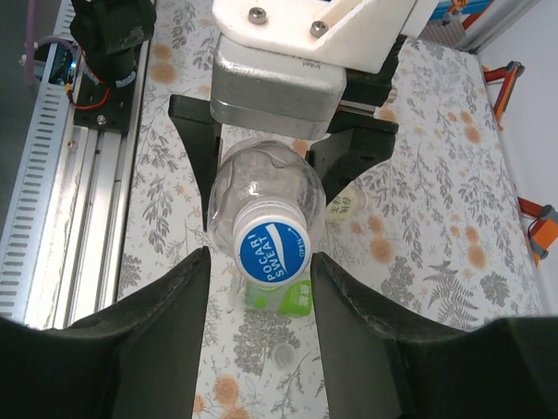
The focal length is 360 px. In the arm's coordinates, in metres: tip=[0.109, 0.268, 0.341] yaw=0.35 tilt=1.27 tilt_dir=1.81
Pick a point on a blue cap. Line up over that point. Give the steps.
Blue cap: pixel (272, 253)
Where the gripper would land: (259, 258)
Error right in the image ≈ -0.001 m
Error up in the image ≈ -0.002 m
Image right, in the arm's axes = (cos(yaw), sin(yaw)) = (cos(0.35), sin(0.35)) = (0.939, 0.343)
Image up, in the arm's axes = (-sin(yaw), cos(yaw)) = (-0.343, 0.939)
Move = error right × image right + error up × image up = -0.001 × (0.939, 0.343) + (-0.002) × (-0.343, 0.939) = (0.000, -0.002) m
New position = tip + move = (0.109, 0.268) + (0.000, -0.002) = (0.109, 0.266) m
Distance to move = √(0.000² + (-0.002)²) = 0.002 m
Lined up to begin with (within 0.02 m)? 0.002 < 0.02, so yes
